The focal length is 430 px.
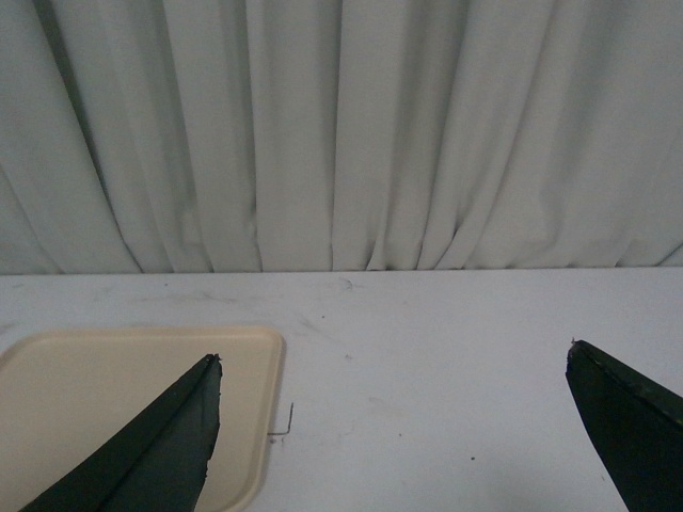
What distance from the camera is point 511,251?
24.63 inches

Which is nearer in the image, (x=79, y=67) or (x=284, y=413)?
(x=284, y=413)

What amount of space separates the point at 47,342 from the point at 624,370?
23.43 inches

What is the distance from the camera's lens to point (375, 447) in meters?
0.39

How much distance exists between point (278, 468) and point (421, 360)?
0.654 ft

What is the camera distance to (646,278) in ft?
2.06

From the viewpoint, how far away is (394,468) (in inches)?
14.56

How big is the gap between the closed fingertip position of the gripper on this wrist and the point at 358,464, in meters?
0.31

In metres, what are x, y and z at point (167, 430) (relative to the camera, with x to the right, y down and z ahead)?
(-0.031, 0.030, 0.074)

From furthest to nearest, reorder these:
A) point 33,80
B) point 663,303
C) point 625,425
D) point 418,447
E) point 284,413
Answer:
point 663,303
point 33,80
point 284,413
point 418,447
point 625,425

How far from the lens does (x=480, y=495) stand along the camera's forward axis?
0.35 m

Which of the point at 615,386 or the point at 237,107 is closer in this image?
the point at 615,386

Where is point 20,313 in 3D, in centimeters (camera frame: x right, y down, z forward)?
(-43.1, 7.0, 56.5)

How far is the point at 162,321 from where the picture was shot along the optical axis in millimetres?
548

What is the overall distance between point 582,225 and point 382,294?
11.66 inches

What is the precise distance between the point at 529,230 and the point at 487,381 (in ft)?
0.81

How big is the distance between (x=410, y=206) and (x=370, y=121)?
13.7 centimetres

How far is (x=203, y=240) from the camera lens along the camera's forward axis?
0.60 metres

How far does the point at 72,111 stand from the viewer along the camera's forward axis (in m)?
0.49

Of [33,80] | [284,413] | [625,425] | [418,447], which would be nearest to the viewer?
[625,425]

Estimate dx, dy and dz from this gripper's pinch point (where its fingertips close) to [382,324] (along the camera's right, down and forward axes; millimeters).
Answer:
(44, 58, 440)

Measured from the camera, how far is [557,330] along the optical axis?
0.53m

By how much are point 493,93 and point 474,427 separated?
35.5 centimetres

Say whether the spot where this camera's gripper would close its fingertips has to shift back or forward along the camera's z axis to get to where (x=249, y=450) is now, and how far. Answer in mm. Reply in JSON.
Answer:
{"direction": "forward", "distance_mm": 282}

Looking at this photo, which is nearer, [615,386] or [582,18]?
[615,386]

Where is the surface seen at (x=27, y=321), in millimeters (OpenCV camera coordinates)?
(-411, 79, 550)

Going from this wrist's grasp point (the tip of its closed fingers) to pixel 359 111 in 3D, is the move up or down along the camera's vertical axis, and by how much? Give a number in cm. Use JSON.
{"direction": "up", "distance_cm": 19.2}
